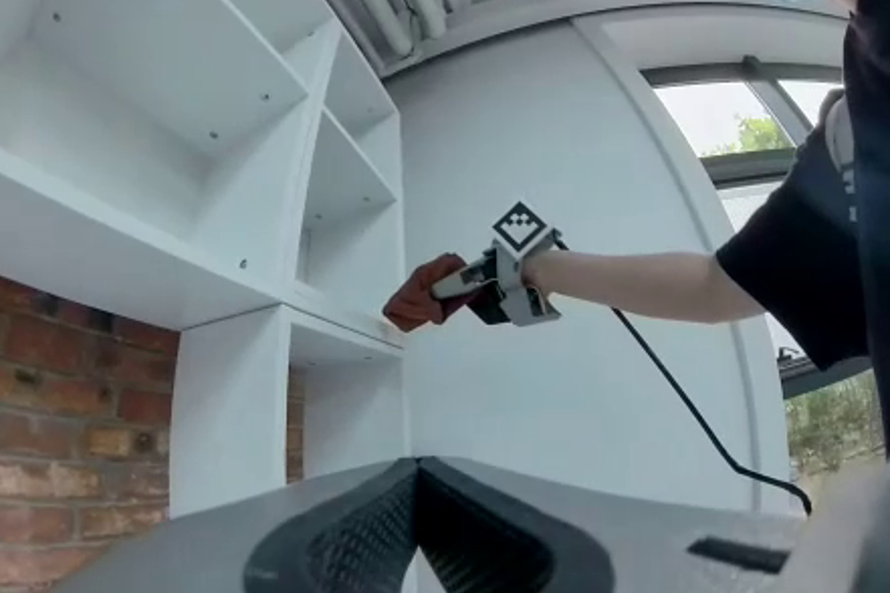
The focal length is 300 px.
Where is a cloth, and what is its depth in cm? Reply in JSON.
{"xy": [410, 311], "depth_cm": 45.5}
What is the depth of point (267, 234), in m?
0.32
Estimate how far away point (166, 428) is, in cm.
39.8
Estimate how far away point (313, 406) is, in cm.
57.6
